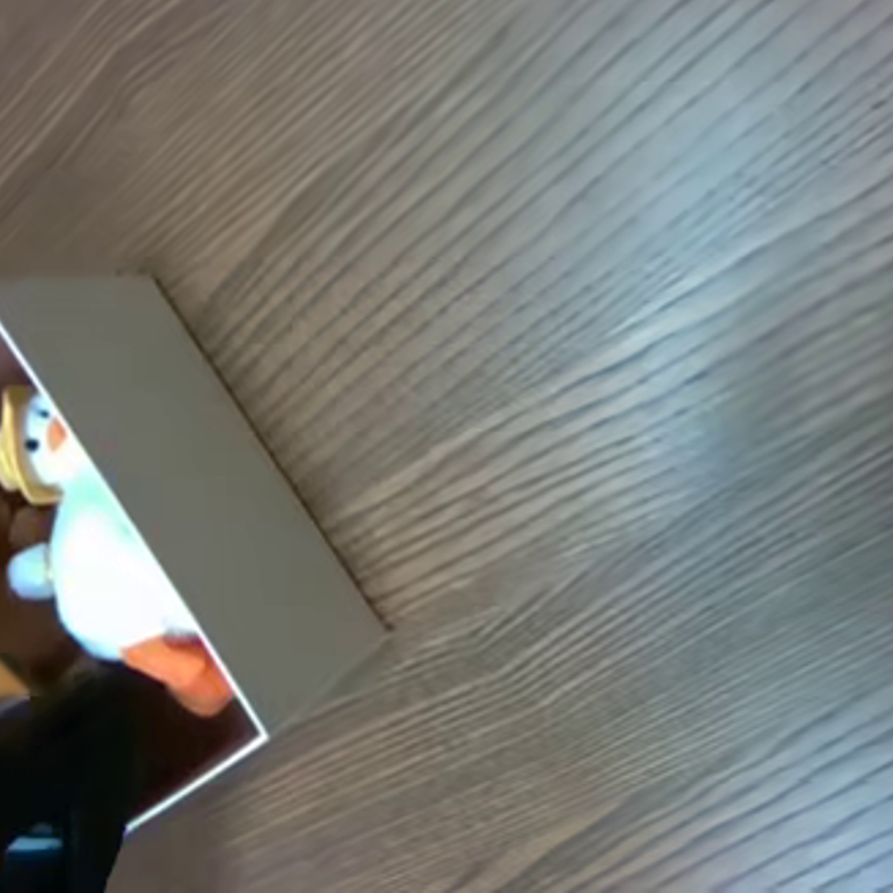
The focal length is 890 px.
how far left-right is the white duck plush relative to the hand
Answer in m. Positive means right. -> -0.176
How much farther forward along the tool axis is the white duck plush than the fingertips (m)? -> 0.208
